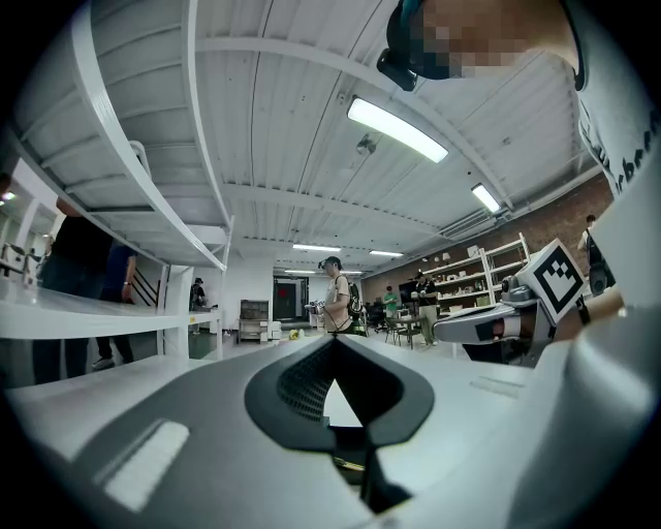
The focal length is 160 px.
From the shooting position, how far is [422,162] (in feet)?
5.836

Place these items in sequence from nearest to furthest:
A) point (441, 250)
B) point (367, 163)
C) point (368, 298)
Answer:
point (367, 163) < point (441, 250) < point (368, 298)

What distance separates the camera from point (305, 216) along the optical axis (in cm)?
295.9

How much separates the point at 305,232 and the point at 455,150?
3220 millimetres

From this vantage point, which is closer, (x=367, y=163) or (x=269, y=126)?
(x=269, y=126)

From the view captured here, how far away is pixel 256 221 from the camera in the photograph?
2996mm

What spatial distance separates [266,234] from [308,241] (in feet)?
3.473

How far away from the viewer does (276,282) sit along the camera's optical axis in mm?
4552

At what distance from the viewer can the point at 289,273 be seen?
475.9 centimetres

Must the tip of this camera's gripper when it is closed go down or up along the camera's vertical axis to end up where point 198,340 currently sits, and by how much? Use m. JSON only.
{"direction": "down", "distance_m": 1.672}

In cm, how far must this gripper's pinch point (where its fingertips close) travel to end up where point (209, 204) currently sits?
138.2

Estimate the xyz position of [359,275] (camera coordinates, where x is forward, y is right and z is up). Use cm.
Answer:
(503.5, 95.6, -49.9)

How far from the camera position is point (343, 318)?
1.601 m

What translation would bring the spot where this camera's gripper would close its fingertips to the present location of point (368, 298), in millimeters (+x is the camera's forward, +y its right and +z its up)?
(4916, 1238, -1213)

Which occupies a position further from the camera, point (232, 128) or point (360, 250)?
point (360, 250)

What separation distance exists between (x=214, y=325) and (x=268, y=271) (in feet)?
7.104

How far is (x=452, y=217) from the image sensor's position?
3053mm

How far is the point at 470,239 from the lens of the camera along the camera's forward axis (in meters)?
3.296

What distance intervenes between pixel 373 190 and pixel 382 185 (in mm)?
178

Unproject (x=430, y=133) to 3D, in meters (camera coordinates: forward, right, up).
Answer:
(1.338, 1.165, 1.486)

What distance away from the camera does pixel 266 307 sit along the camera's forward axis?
14.001 feet

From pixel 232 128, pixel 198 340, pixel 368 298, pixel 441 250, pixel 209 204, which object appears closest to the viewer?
pixel 209 204

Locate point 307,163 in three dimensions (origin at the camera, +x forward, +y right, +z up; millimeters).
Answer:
(1840, -309, 1267)

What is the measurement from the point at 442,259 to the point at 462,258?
53.2 centimetres

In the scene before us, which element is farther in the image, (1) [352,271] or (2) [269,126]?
(1) [352,271]

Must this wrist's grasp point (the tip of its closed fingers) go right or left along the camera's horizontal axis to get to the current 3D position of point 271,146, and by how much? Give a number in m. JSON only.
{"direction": "left", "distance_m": 0.710}

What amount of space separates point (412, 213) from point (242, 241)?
13.228ft
